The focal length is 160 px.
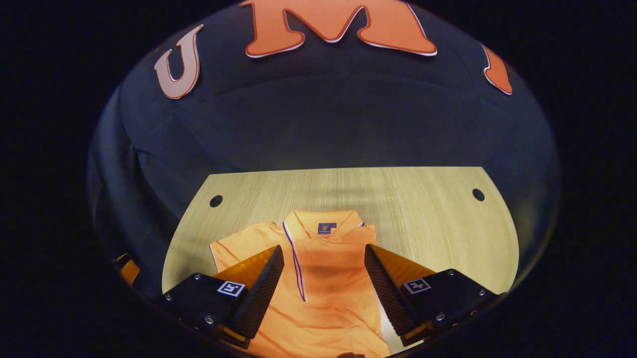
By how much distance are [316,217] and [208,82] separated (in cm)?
45.7

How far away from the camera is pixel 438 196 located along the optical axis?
1.145ft

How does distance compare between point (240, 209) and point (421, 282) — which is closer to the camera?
point (421, 282)

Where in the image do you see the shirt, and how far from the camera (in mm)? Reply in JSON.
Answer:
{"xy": [318, 279], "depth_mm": 242}

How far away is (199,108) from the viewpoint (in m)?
0.296

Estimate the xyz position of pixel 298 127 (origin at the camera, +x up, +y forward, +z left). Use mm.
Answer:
(148, 352, 47)

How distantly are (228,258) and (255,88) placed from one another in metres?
0.424

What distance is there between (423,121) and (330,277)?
0.416 meters

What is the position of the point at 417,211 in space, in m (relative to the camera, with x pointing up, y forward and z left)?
(-0.076, 0.332, -0.238)

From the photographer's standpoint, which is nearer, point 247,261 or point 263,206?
point 247,261

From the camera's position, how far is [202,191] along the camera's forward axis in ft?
1.547

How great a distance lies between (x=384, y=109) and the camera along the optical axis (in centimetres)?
28.3

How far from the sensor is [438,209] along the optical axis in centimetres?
32.0

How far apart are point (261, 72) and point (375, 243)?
44.4 cm

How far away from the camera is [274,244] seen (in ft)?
1.018

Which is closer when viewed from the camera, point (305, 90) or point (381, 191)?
point (305, 90)

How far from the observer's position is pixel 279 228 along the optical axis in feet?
1.116

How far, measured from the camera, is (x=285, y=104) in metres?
0.297
